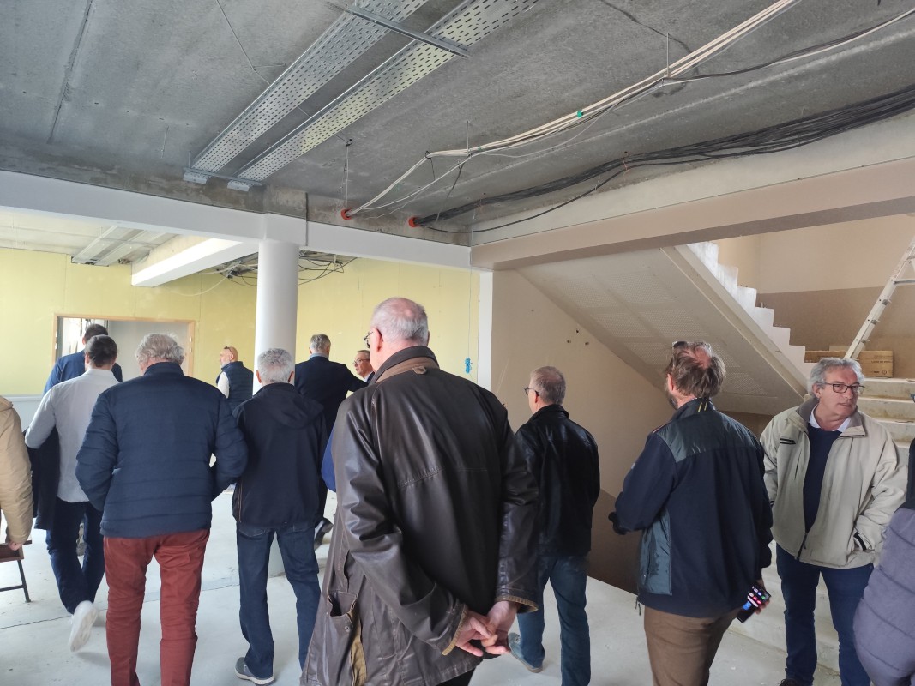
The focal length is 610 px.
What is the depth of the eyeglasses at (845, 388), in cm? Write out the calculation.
Endpoints: (822, 385), (863, 386)
Real span ≈ 18.9 cm
Span in pixels = √((863 - 822)² + (386 - 385)²) = 41 px
Depth = focal length × real span / span in pixels = 610 × 18.9 / 41 = 281.2 cm
